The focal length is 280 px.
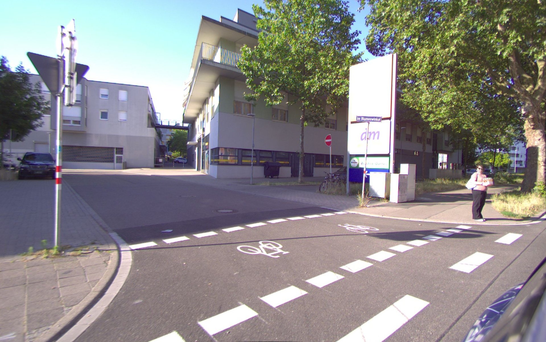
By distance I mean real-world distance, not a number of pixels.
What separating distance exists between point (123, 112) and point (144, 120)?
303 centimetres

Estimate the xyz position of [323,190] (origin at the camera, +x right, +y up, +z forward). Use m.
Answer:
(2.72, -1.10, 14.24)

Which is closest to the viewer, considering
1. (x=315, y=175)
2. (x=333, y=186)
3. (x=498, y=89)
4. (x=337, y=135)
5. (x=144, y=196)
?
(x=144, y=196)

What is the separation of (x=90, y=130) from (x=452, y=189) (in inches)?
1703

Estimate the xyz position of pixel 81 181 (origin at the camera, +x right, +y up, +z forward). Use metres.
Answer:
(-11.67, -0.79, 17.55)

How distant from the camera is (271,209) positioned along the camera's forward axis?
896 centimetres

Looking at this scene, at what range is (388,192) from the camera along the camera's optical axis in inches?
463

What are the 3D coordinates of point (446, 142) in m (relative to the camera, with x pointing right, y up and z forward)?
(31.40, 4.29, 49.91)

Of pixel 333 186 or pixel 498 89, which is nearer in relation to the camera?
pixel 333 186

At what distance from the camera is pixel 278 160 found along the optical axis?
87.2ft

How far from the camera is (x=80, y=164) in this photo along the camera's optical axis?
39.8m

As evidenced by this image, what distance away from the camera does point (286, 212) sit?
8.47 meters

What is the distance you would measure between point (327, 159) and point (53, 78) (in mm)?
28364

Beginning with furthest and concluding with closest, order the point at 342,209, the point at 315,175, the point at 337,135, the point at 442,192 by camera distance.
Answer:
the point at 337,135, the point at 315,175, the point at 442,192, the point at 342,209

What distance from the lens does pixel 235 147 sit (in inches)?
936

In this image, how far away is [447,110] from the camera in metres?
27.3

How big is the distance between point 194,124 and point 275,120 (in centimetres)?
2159

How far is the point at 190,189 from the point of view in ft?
46.2

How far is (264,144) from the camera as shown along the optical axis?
25392mm

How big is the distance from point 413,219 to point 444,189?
1103 cm

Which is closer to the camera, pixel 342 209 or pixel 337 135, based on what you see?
pixel 342 209

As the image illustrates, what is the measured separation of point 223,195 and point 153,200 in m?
3.16

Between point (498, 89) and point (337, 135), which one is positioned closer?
point (498, 89)
